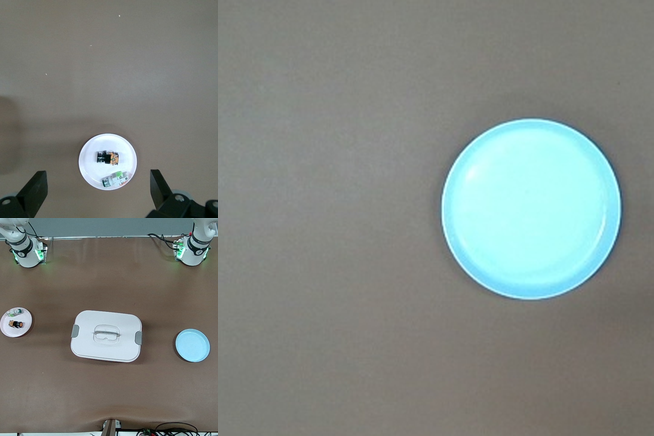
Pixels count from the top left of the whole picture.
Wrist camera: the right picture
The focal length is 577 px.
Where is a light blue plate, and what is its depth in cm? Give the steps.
Location: (531, 206)
Edges: (441, 209), (620, 209)
Size in the image = 620 - 441 = 179 px
Actual size ~ 18.7 cm
Depth = focal length * actual size / size in the image = 577 * 18.7 / 179 = 60.3 cm
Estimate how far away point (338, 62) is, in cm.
58.9
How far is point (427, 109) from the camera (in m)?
0.597
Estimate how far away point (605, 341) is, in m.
0.641
